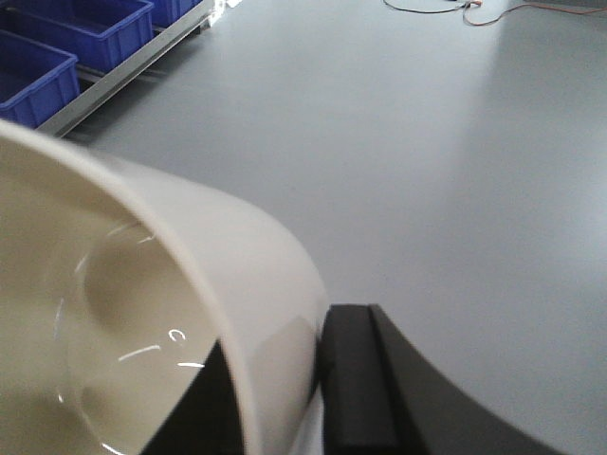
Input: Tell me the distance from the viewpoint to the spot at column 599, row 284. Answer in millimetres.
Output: approximately 1254mm
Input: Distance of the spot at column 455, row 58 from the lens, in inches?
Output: approximately 86.5in
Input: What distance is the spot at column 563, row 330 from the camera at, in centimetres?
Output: approximately 117.0cm
